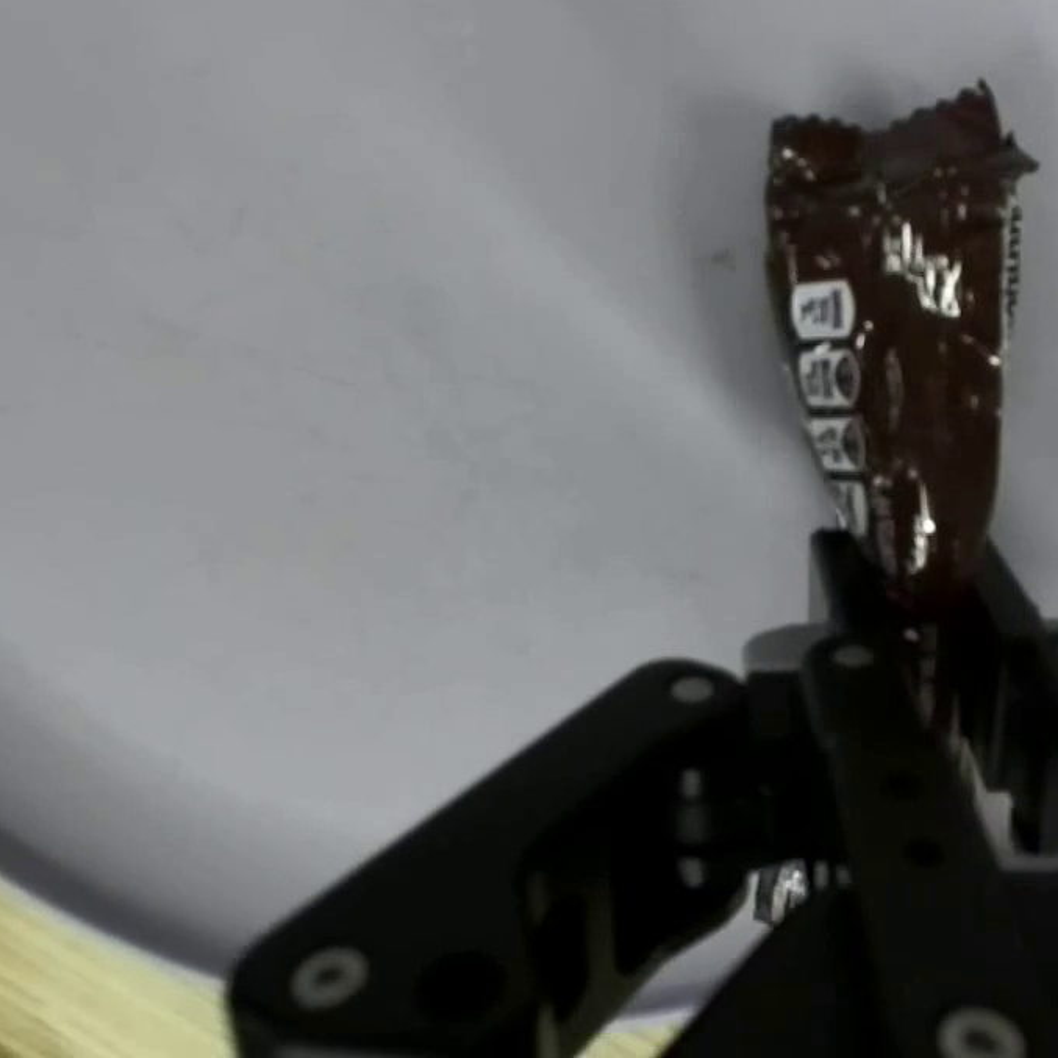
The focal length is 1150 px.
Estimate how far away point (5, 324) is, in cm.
18.7
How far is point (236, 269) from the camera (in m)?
0.182
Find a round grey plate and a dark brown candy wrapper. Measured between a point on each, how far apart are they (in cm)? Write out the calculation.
Round grey plate: pixel (244, 446), depth ≈ 18.9 cm
Dark brown candy wrapper: pixel (891, 200), depth ≈ 13.1 cm
Gap in the image plane ≈ 10.0 cm
Depth gap = 18.9 - 13.1 = 5.8 cm
Straight-line distance = √(gap in the image plane² + depth gap²) = √(10.0² + 5.8²) = 11.6 cm
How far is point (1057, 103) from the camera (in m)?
0.164
